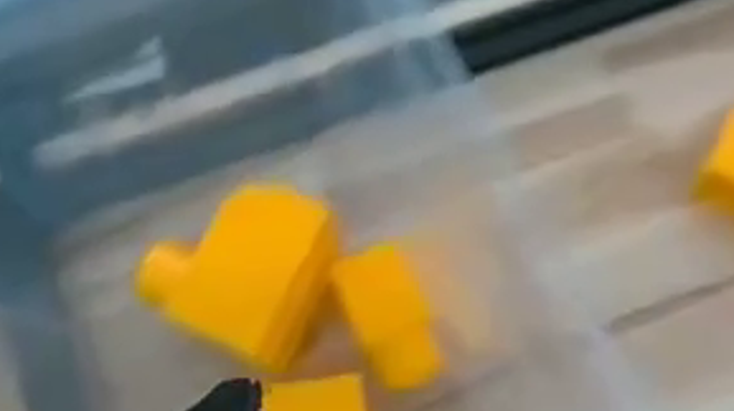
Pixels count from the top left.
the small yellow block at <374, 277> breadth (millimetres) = 32
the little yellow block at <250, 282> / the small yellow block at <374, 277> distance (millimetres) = 55
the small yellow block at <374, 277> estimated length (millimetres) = 60
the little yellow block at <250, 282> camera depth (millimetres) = 302
